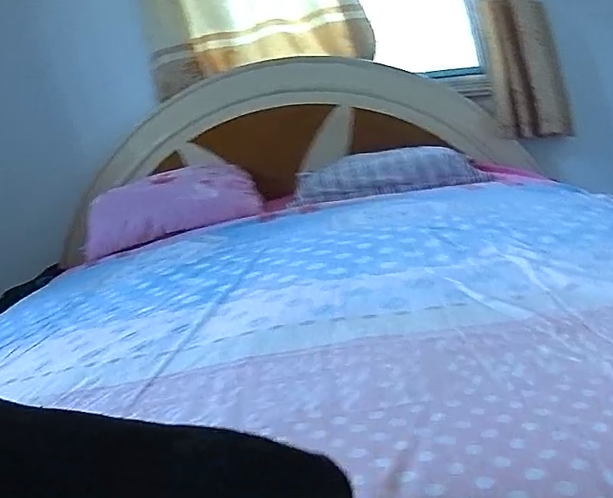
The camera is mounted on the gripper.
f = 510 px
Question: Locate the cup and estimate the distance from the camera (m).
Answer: I don't see any cup in this image.

Question: At which pixel can you see an arched headboard, and how far away, in m?
Answer: [321, 97], 1.90 m

